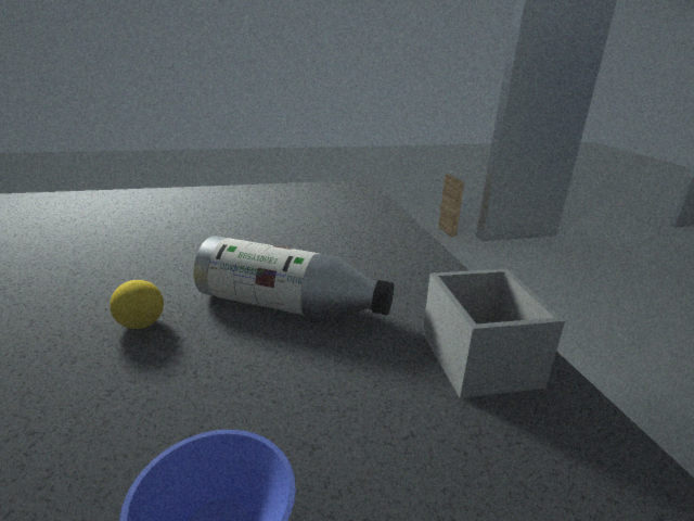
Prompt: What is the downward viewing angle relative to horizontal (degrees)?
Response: 26

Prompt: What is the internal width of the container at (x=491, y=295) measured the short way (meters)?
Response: 0.060

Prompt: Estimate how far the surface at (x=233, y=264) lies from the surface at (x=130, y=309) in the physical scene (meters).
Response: 0.093

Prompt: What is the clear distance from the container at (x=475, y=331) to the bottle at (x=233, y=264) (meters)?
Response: 0.032

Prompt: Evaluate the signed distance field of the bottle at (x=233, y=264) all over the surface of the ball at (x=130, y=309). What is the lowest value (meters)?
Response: 0.032

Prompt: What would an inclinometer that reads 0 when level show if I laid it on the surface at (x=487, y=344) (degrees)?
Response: 90

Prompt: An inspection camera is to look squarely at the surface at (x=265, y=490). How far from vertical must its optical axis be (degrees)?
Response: 51

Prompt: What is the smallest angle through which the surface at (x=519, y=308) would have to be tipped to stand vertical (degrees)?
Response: 0

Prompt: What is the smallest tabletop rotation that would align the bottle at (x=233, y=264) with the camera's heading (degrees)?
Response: 73

